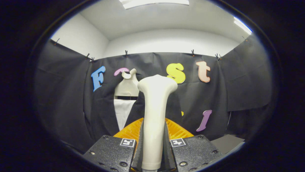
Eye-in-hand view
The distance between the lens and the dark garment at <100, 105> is 25.2 centimeters.
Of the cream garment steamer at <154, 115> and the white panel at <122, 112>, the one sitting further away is the white panel.
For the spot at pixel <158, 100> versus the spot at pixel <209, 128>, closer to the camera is the spot at pixel <158, 100>.
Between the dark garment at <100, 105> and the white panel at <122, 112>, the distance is 9.6 centimeters.
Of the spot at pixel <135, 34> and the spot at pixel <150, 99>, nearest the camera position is the spot at pixel <150, 99>.
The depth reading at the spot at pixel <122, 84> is 31.1 centimeters.
